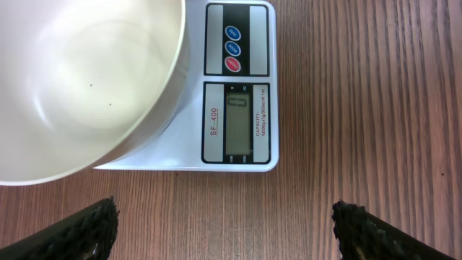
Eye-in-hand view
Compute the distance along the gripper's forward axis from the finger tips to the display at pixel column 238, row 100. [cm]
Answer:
11.6 centimeters
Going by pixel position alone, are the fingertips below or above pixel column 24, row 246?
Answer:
above
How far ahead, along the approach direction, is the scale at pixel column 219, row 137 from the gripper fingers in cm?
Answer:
9.9 centimeters
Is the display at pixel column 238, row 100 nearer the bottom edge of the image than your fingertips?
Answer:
no
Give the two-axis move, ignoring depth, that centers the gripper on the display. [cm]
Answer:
right 0.6 centimeters, up 0.9 centimeters
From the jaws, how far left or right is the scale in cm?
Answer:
left 1.0 centimeters
